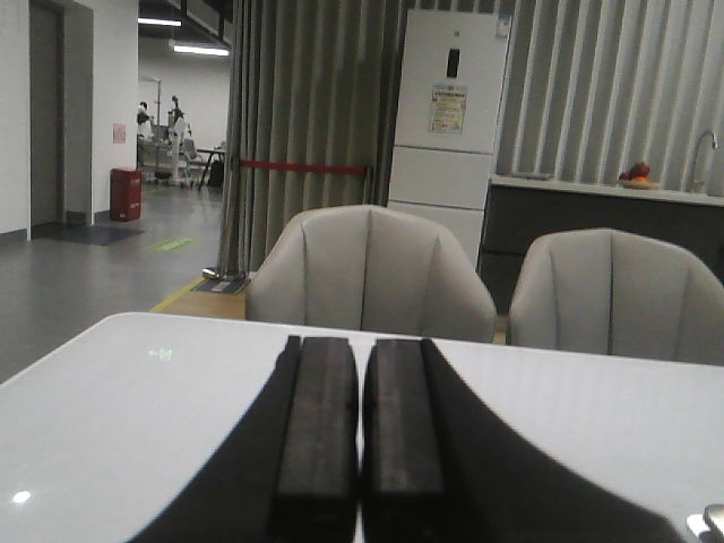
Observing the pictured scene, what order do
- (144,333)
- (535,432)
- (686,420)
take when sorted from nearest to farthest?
(535,432) < (686,420) < (144,333)

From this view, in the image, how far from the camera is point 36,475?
46.5 cm

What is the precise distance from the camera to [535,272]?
1160 millimetres

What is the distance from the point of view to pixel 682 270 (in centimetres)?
116.4

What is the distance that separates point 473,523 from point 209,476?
33 millimetres

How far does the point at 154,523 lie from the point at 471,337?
3.463 ft

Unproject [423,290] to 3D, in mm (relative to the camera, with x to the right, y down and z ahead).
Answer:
(126, 91, 1154)

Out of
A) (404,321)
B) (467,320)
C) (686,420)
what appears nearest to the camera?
(686,420)

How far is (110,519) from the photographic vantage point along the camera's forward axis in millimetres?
421

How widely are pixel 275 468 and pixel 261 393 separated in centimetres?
2.0

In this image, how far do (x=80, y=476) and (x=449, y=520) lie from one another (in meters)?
0.493

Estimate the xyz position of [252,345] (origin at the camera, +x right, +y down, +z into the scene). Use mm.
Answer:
(-155, 139, 780)

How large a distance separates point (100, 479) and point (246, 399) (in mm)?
184

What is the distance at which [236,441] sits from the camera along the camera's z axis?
0.079 meters

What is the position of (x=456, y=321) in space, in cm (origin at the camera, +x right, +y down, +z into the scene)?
(18.6, 15.0, 110.2)

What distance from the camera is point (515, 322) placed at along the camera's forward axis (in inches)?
43.03

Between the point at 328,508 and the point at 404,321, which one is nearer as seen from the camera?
the point at 328,508

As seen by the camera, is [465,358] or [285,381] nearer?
[285,381]

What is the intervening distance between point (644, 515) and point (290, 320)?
104.9 centimetres

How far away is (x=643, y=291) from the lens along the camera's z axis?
1.180 m

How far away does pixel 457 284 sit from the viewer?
1.117m

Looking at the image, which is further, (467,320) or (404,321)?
(404,321)

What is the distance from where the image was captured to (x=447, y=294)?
44.13 inches
